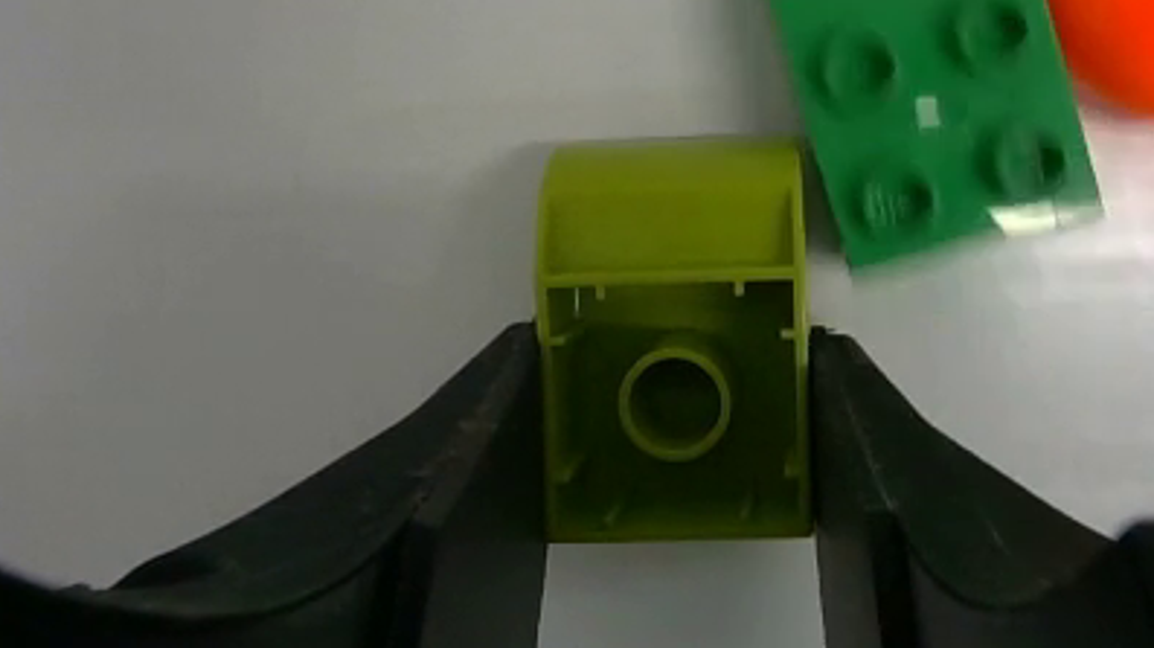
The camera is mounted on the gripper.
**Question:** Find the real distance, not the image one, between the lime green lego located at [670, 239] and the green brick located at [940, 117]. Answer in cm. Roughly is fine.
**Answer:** About 4 cm

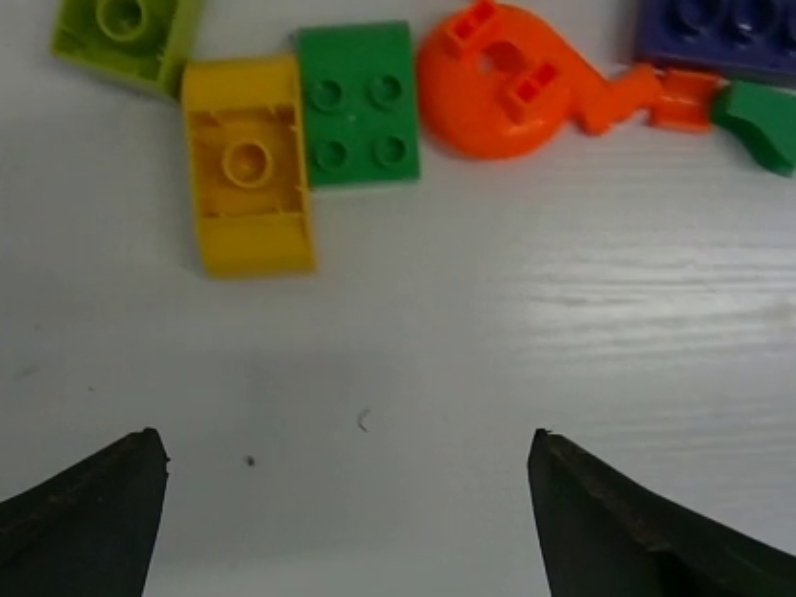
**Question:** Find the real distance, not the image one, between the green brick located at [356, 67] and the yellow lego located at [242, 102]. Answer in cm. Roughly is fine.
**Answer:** About 3 cm

